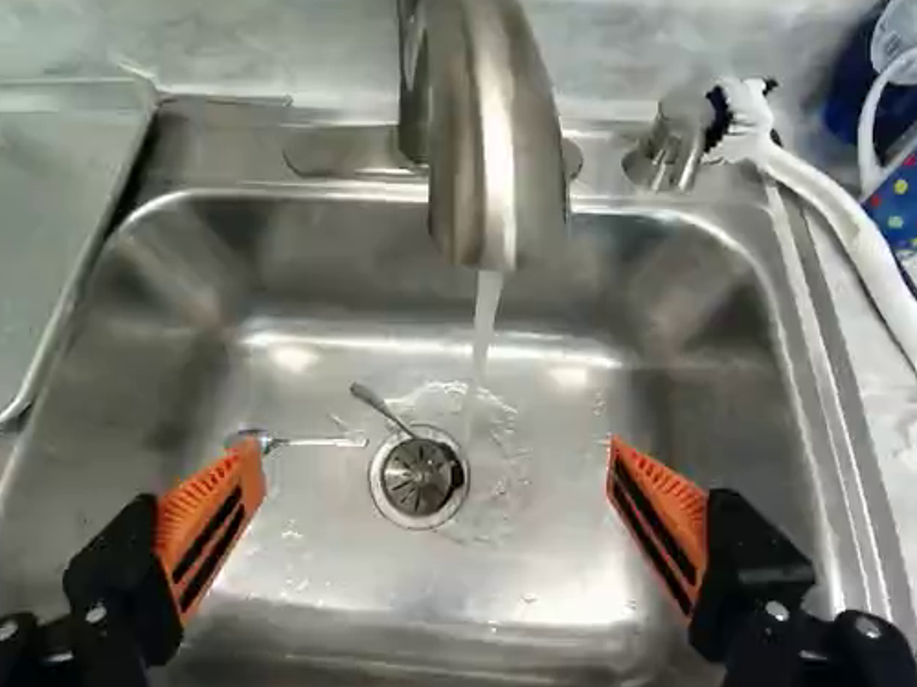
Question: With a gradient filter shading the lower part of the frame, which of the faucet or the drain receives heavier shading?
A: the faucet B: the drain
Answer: B: the drain

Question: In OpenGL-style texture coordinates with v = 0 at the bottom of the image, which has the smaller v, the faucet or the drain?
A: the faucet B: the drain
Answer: B: the drain

